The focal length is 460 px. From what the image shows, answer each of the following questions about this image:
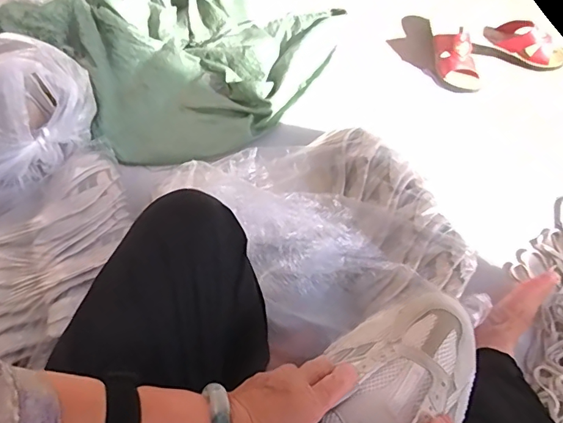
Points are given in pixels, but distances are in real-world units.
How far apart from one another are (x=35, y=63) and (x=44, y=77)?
0.03m

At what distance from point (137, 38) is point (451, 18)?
0.78 m

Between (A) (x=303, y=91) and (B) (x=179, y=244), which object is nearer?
(B) (x=179, y=244)

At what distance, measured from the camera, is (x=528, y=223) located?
3.056 feet

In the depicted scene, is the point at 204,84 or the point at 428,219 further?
the point at 204,84

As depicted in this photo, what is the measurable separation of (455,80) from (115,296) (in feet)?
2.96

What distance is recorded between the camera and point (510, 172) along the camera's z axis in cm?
99.1

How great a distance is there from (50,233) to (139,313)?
1.224 feet

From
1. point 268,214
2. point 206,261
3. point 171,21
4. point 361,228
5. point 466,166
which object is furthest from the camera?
point 171,21

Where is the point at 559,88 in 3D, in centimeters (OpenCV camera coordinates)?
(63.5, -28.0, 107.3)

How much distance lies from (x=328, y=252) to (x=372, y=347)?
0.27 metres

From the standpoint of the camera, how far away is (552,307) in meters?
0.84

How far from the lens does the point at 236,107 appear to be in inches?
38.50

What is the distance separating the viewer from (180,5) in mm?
1124

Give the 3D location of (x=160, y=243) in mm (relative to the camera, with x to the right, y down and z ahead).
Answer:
(-120, 32, 451)

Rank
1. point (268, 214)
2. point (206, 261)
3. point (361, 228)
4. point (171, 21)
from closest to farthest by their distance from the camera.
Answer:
point (206, 261), point (268, 214), point (361, 228), point (171, 21)

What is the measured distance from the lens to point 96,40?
1.05m

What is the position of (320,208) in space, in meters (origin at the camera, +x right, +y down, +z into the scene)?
(0.065, -0.004, 0.756)

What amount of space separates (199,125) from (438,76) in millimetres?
552

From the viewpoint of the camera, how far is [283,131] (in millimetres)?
980

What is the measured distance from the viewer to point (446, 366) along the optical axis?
41.9 centimetres

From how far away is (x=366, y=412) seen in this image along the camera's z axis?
15.12 inches

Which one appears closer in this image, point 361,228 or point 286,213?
point 286,213
